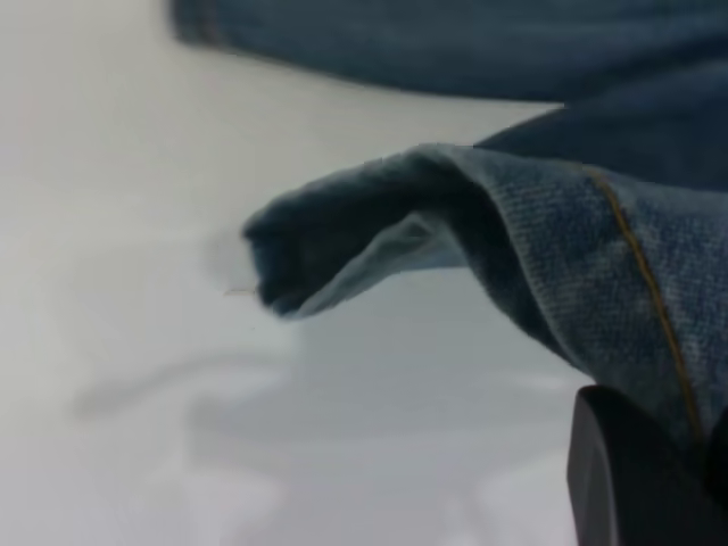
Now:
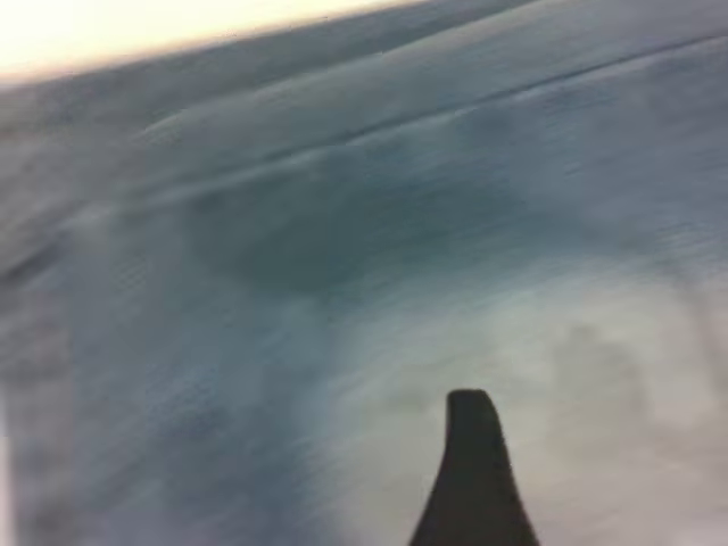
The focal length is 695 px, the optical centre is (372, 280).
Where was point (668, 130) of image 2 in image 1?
out of view
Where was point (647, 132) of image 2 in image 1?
out of view
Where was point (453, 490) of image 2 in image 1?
on the gripper
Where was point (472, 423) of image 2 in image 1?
on the gripper
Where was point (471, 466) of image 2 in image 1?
on the gripper
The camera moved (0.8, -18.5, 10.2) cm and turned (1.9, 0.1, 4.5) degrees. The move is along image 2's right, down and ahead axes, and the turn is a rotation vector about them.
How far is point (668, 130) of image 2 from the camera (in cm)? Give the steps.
Same point in image 1: out of view, so can't triangulate
Depth ≈ 28.2 cm
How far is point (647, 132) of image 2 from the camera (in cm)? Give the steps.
Same point in image 1: out of view, so can't triangulate
Depth ≈ 28.1 cm
